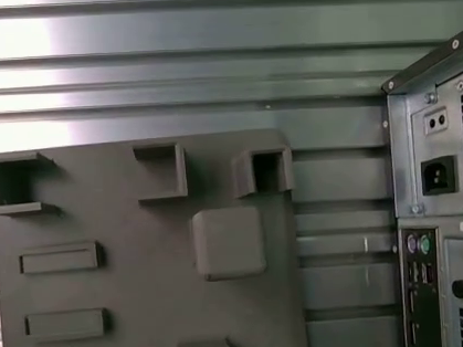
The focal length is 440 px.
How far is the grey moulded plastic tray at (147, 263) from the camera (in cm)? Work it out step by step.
Actual size ≈ 21.4 cm
Edge pixels: (0, 302), (297, 275)
Size in the image = sqrt((297 - 0)^2 + (302 - 275)^2) = 298 px
Distance = focal length * actual size / size in the image = 440 * 21.4 / 298 = 31.6 cm
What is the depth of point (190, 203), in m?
0.316
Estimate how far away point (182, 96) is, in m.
0.325
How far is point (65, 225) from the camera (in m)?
0.313
